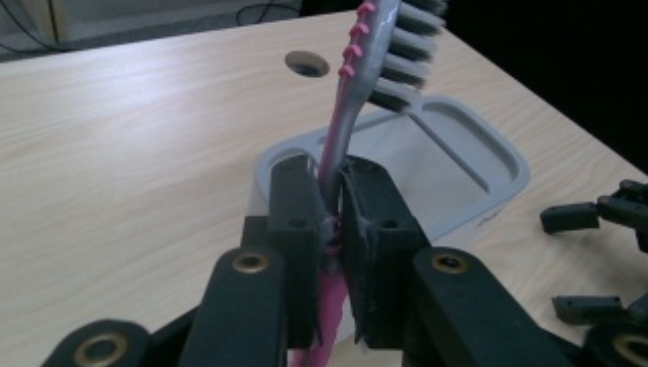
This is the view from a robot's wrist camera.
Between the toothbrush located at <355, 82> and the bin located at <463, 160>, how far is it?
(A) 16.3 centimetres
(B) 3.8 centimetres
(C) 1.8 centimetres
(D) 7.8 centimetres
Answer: (A) 16.3 centimetres
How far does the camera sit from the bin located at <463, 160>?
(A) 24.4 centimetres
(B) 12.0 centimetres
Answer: (A) 24.4 centimetres
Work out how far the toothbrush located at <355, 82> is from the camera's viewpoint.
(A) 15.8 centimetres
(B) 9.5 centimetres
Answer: (B) 9.5 centimetres
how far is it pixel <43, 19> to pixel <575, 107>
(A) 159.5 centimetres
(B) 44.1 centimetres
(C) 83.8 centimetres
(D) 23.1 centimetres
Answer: (A) 159.5 centimetres
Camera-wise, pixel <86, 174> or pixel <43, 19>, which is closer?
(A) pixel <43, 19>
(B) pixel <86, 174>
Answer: (B) pixel <86, 174>
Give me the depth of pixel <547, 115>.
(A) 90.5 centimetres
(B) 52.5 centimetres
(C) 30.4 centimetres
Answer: (B) 52.5 centimetres
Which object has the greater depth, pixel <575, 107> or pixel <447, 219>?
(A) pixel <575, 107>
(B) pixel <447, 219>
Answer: (A) pixel <575, 107>
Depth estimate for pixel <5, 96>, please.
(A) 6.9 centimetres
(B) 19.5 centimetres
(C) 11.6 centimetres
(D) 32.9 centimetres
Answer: (D) 32.9 centimetres
